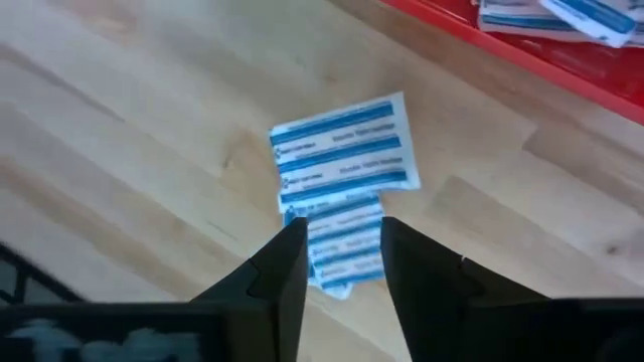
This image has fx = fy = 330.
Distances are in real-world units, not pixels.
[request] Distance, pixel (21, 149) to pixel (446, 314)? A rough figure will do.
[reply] roughly 34 cm
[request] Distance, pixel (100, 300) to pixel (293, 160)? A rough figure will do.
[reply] roughly 24 cm
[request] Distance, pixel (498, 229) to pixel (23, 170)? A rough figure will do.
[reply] roughly 37 cm
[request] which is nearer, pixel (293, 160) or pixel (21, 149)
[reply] pixel (293, 160)
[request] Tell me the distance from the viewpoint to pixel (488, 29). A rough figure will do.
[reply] roughly 15 cm
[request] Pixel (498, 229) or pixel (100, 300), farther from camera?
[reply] pixel (100, 300)
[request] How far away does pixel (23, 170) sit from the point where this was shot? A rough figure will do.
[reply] roughly 28 cm
